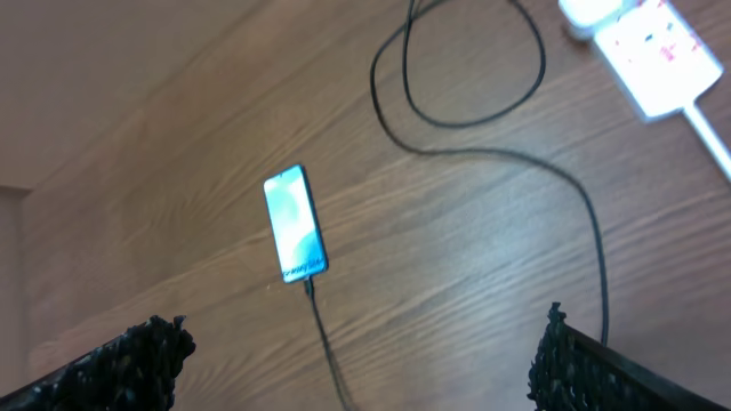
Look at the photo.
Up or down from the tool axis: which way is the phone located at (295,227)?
down

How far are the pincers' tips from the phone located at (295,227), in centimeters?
44.5 cm

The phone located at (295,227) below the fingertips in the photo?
no

